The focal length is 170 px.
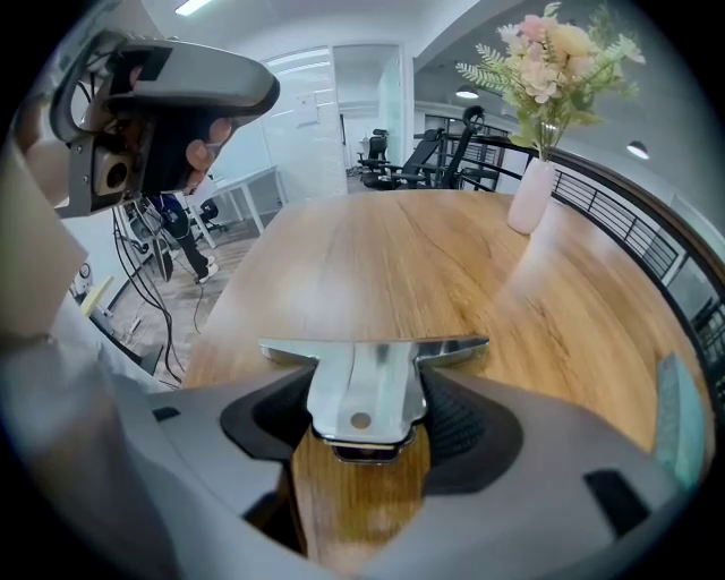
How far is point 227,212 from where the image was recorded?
2.314 meters

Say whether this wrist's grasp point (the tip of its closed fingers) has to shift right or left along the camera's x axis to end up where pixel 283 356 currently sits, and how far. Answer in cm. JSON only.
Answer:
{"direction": "left", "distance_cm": 5.0}

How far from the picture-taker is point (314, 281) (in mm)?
178

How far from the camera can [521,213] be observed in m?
0.217

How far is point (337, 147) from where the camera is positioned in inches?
80.59

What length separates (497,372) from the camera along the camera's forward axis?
0.334 ft

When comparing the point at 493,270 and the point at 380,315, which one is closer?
the point at 380,315

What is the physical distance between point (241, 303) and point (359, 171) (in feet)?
13.676

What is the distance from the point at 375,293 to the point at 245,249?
7.264 feet

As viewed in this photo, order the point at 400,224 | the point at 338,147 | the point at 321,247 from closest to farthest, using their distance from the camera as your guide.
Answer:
the point at 321,247, the point at 400,224, the point at 338,147

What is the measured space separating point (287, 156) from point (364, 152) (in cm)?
201.9

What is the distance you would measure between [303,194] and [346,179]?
2.419 feet

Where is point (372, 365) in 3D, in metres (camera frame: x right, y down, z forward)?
(0.002, 0.045, 0.092)

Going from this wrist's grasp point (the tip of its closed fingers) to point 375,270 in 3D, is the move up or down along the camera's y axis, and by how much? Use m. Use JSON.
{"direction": "up", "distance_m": 0.071}

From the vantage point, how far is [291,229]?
0.893ft

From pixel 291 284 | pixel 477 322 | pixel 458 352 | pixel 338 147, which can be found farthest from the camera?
pixel 338 147

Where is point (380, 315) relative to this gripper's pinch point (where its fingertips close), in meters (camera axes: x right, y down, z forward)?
(0.017, -0.028, 0.039)

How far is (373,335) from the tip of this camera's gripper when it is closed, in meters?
0.030

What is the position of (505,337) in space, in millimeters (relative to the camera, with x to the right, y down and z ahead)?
(117, 44, 120)

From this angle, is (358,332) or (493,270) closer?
(358,332)

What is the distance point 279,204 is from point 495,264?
309.5 cm

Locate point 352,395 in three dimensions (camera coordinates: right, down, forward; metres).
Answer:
(-0.008, 0.053, 0.073)

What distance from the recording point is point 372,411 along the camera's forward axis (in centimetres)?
6.6

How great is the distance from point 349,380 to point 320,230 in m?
0.235

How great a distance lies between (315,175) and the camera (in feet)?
7.495

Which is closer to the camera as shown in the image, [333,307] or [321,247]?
[333,307]

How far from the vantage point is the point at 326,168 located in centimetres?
223.4
